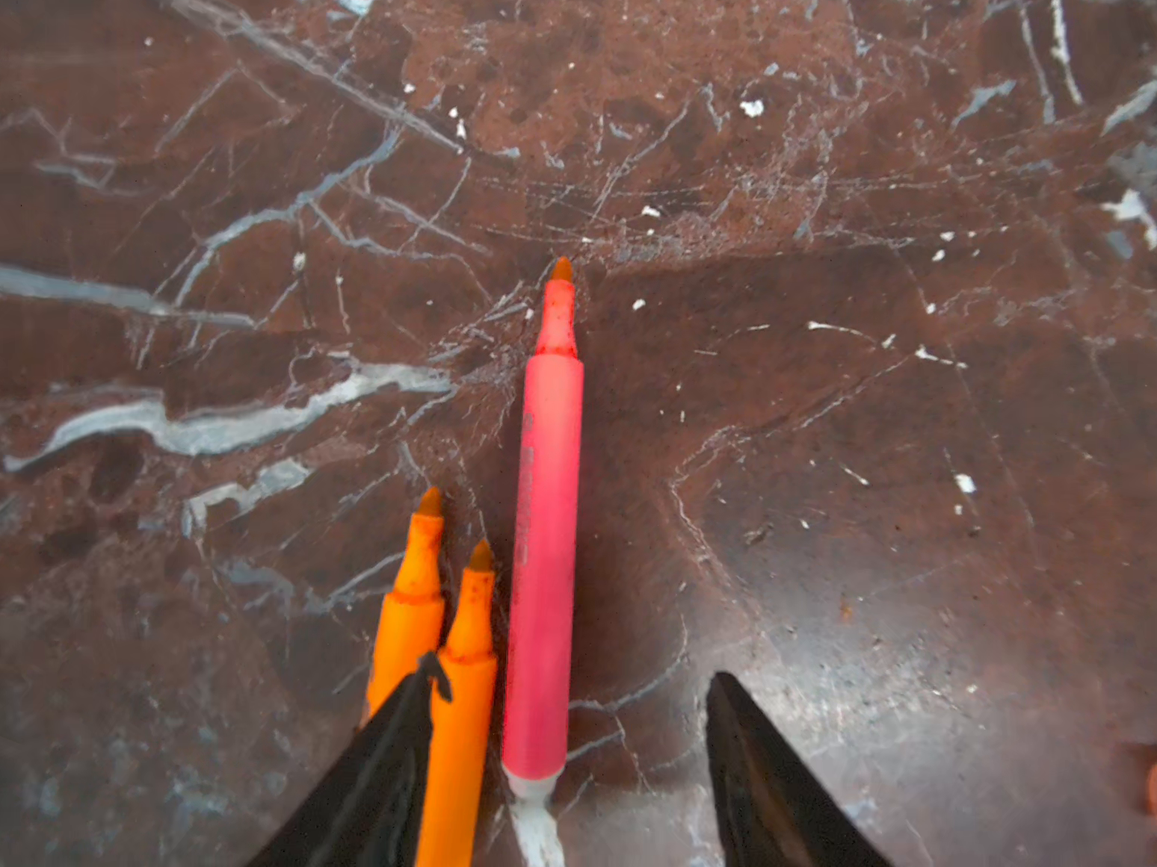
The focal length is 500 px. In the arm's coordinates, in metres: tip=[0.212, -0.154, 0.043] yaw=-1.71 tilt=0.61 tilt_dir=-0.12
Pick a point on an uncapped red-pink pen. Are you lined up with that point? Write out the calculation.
Uncapped red-pink pen: pixel (543, 561)
Spot straight below the gripper: (565, 659)
Gap right in the picture ~ -0.005 m
Gap up in the picture ~ 0.022 m
Picture right, in the arm's axes = (cos(yaw), sin(yaw)) = (cos(-1.71), sin(-1.71)) = (-0.139, -0.990)
Picture up, in the arm's axes = (-sin(yaw), cos(yaw)) = (0.990, -0.139)
Move = gap right * picture right + gap up * picture up = -0.005 * (-0.139, -0.990) + 0.022 * (0.990, -0.139) = (0.022, 0.002) m
Goal = tip + move = (0.212, -0.154) + (0.022, 0.002) = (0.234, -0.152) m
Length of the move = sqrt(0.022**2 + 0.002**2) = 0.022 m
Lined up (within 0.02 m)? 0.022 >= 0.02, so no
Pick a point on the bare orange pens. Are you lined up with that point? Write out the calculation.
Bare orange pens: pixel (409, 615)
Spot straight below the gripper: (565, 659)
Gap right in the picture ~ -0.039 m
Gap up in the picture ~ 0.010 m
Picture right, in the arm's axes = (cos(yaw), sin(yaw)) = (cos(-1.71), sin(-1.71)) = (-0.139, -0.990)
Picture up, in the arm's axes = (-sin(yaw), cos(yaw)) = (0.990, -0.139)
Move = gap right * picture right + gap up * picture up = -0.039 * (-0.139, -0.990) + 0.010 * (0.990, -0.139) = (0.015, 0.037) m
Goal = tip + move = (0.212, -0.154) + (0.015, 0.037) = (0.227, -0.117) m
Length of the move = sqrt(0.015**2 + 0.037**2) = 0.040 m
Lined up (within 0.02 m)? 0.040 >= 0.02, so no
